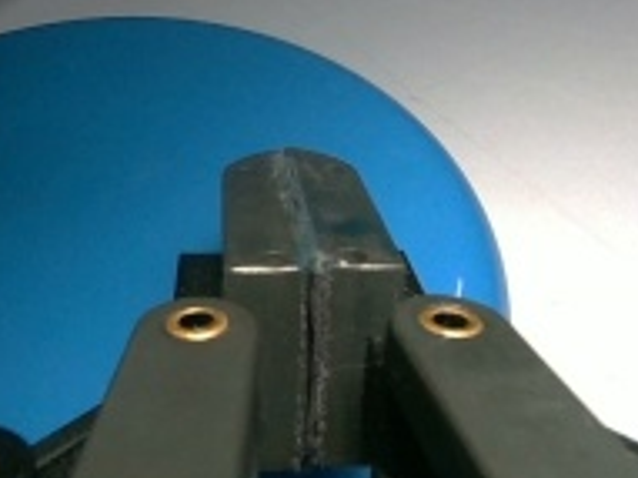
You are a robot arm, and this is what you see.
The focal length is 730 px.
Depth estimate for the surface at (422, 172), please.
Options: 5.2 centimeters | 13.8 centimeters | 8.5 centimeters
13.8 centimeters
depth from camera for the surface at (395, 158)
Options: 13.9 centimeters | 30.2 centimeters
13.9 centimeters
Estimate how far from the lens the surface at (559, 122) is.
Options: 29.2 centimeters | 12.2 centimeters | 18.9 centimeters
18.9 centimeters
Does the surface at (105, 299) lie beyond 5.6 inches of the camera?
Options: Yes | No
No
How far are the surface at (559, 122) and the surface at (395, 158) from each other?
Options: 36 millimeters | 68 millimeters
68 millimeters
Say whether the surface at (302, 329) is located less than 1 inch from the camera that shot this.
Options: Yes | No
No
